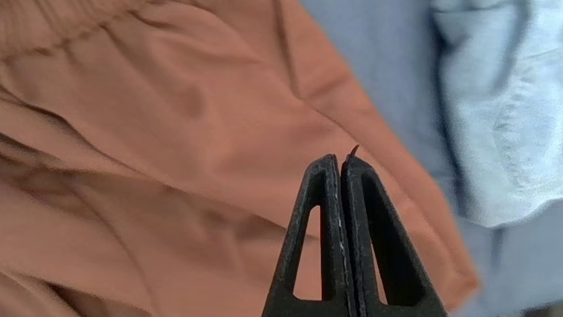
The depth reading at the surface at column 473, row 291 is 17.7 inches.
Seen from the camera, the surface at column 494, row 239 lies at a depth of 19.5 inches.
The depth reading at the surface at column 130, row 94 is 10.5 inches.
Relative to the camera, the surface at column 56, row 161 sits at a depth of 9.6 inches.
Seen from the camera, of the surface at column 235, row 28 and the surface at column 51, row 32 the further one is the surface at column 235, row 28.
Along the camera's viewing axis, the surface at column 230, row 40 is 12.1 inches out.
